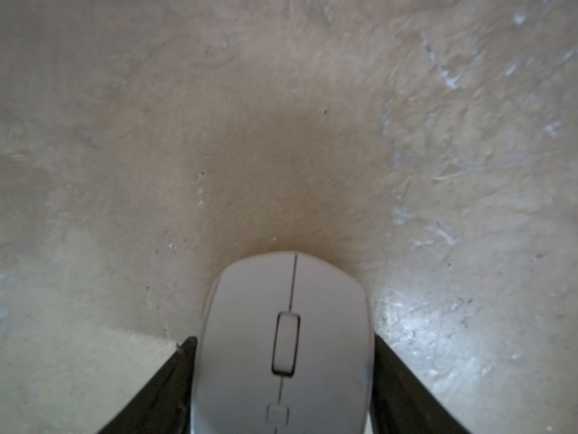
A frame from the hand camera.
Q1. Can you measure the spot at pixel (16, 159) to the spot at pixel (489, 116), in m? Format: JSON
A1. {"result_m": 0.166}

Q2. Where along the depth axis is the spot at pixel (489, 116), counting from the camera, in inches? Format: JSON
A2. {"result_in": 3.0}

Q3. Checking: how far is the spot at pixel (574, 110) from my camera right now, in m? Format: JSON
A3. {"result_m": 0.074}

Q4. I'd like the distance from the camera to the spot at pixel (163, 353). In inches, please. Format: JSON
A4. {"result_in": 4.2}

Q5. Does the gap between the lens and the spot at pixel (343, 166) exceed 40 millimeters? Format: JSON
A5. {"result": true}

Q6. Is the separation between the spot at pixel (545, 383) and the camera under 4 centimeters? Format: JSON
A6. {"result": false}

